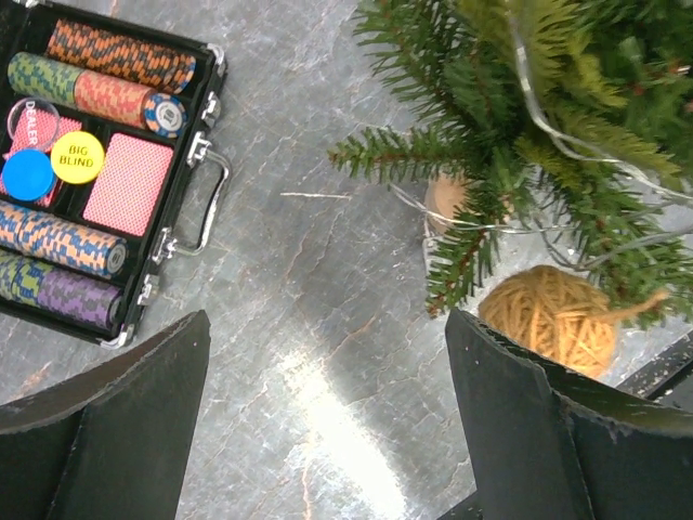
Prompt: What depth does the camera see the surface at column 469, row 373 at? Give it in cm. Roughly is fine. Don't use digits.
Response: thirteen centimetres

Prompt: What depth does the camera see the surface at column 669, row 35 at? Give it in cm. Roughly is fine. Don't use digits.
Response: fourteen centimetres

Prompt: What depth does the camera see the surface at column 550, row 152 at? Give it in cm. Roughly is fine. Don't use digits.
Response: twenty centimetres

